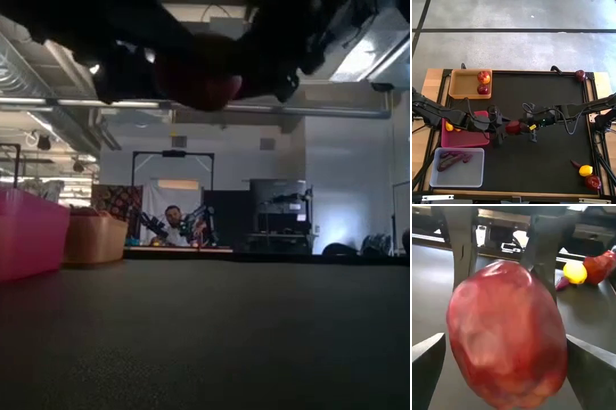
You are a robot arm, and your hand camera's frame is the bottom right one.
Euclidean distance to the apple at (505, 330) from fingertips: 2.9 cm
